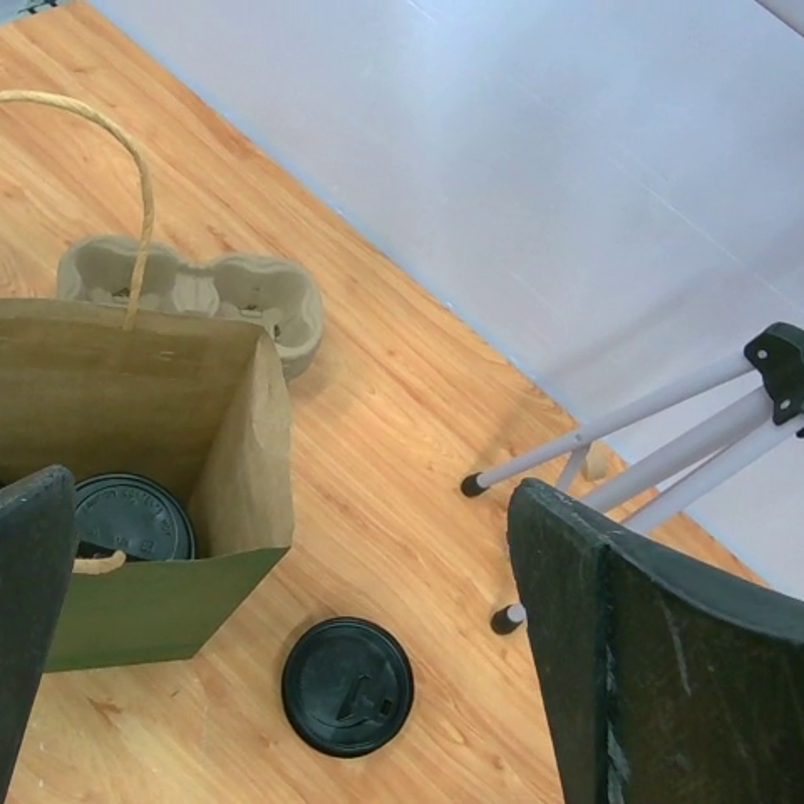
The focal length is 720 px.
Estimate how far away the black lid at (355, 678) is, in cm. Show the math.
Actual size ≈ 9.3 cm
Opposite edges: (299, 735), (394, 640)
Size in the image = √((394 - 299)² + (735 - 640)²) = 134 px
Depth = focal length · actual size / size in the image = 720 · 9.3 / 134 = 50.0 cm
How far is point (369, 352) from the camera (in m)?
0.70
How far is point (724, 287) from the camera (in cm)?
57.5
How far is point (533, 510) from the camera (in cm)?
13.0
